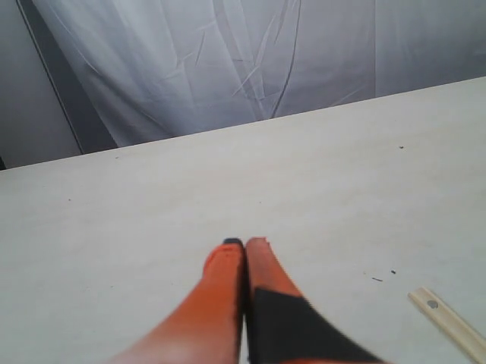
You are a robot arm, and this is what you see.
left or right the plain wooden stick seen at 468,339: right
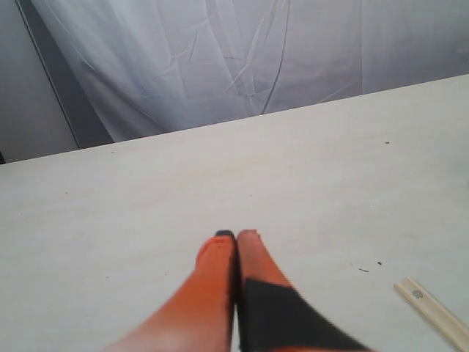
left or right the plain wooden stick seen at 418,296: right
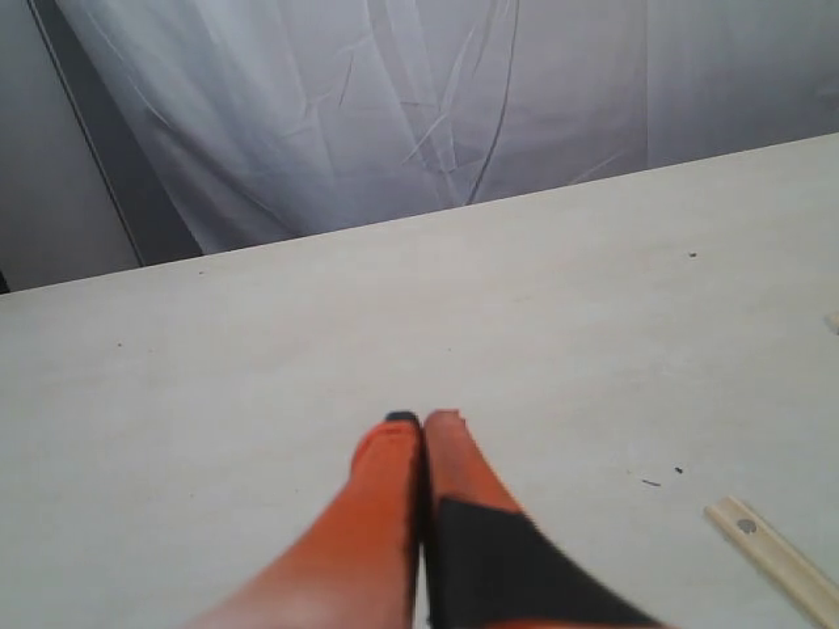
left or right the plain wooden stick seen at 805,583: right
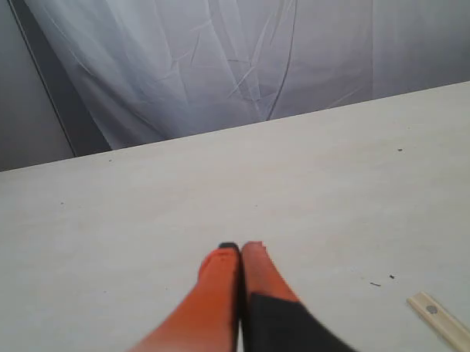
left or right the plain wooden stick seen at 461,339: right
